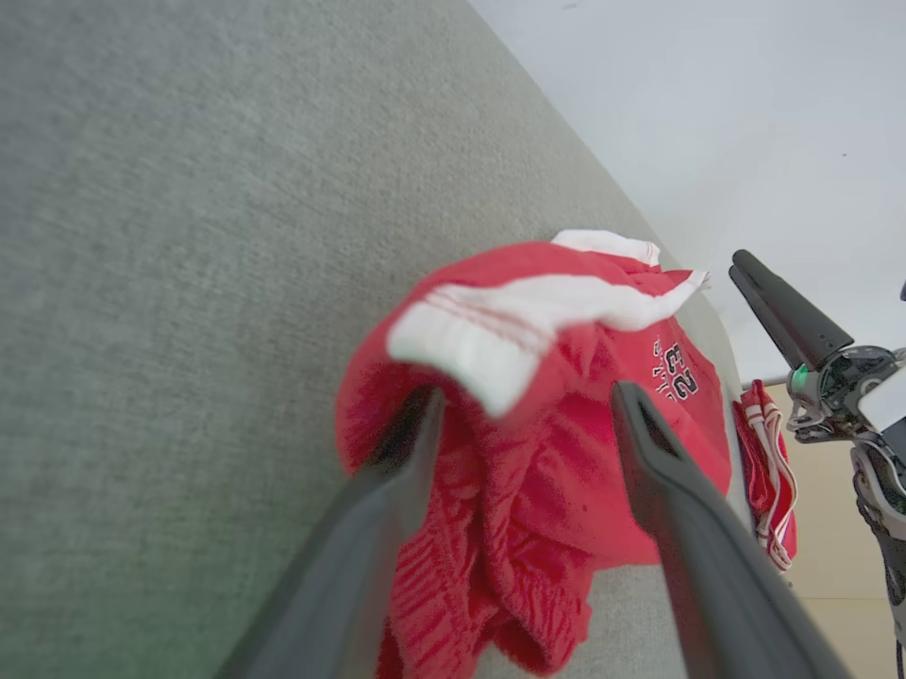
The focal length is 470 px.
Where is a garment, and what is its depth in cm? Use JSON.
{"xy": [769, 479], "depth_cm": 43.3}
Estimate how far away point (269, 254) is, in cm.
11.0
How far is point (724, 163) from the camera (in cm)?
63.0
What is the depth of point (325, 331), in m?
0.116
